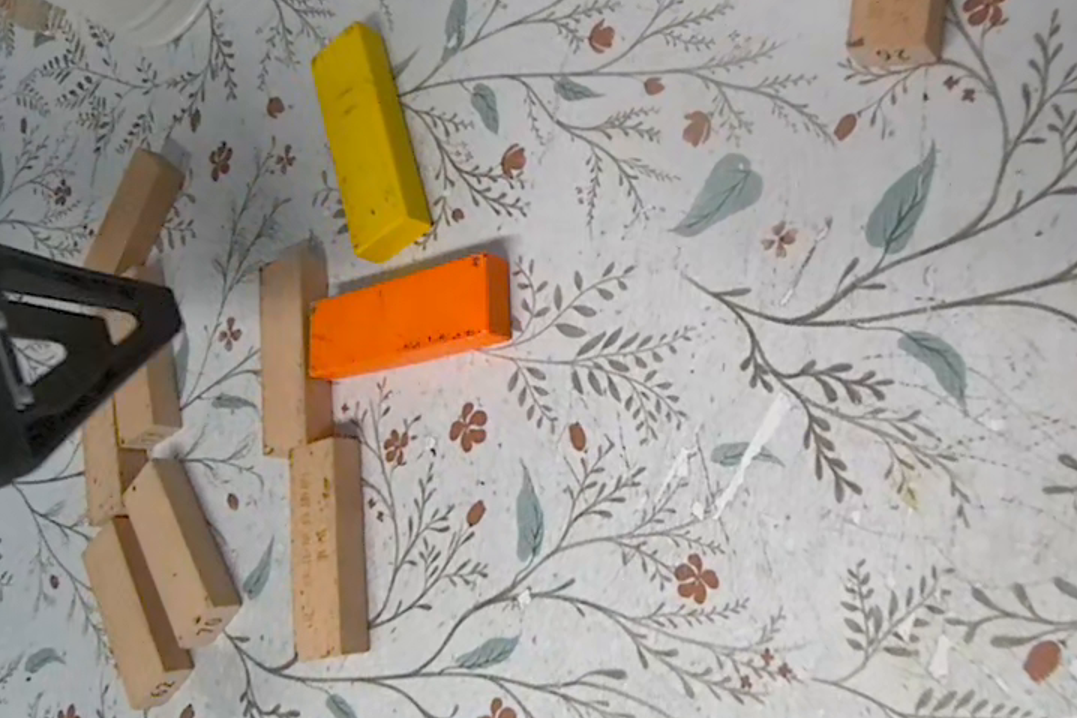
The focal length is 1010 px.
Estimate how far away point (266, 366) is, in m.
0.407
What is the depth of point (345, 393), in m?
0.403
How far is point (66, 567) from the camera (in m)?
0.479
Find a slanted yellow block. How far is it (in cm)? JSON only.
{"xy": [389, 216], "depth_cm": 38.4}
